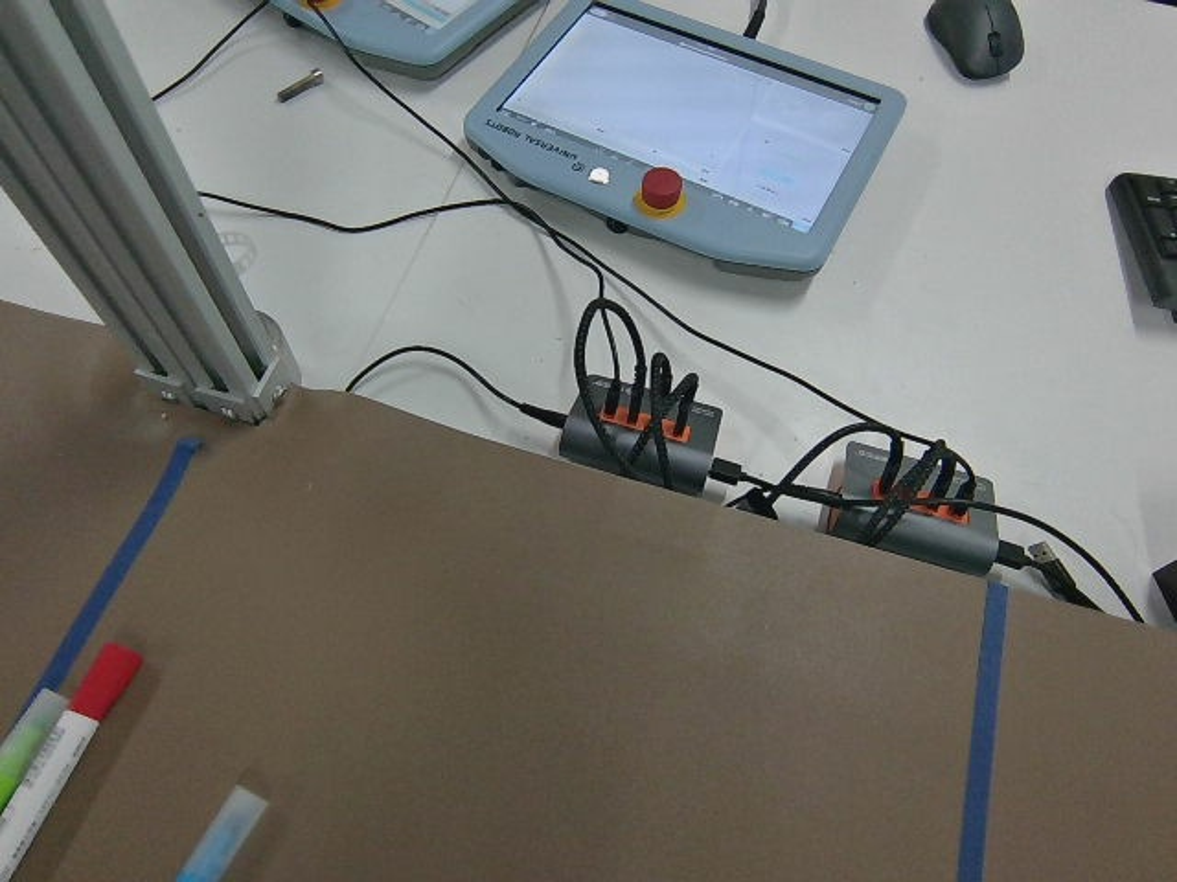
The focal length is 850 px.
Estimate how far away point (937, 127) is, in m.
0.720
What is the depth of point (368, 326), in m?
0.603
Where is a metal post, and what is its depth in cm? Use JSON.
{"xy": [127, 239], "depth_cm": 32.6}
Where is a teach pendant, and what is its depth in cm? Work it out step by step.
Pixel: (690, 131)
Opposite edges: (505, 72), (859, 195)
Size in pixels = √((859 − 505)² + (195 − 72)²) = 375 px
Real size ≈ 29.8 cm
Distance = focal length × real size ÷ size in pixels = 850 × 29.8 ÷ 375 = 67.5 cm
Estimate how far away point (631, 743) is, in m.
0.371
